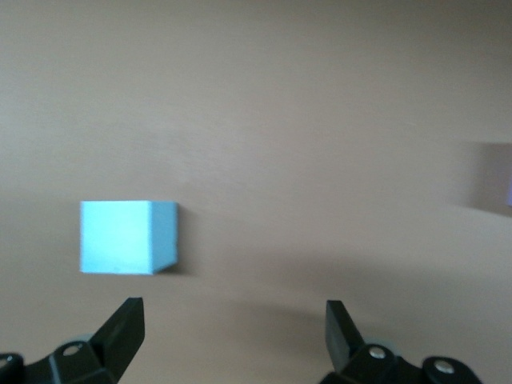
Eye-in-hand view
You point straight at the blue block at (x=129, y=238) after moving 9.2 centimeters to the left and 1.4 centimeters up.
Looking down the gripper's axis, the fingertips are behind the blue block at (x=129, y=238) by 8.8 centimeters.
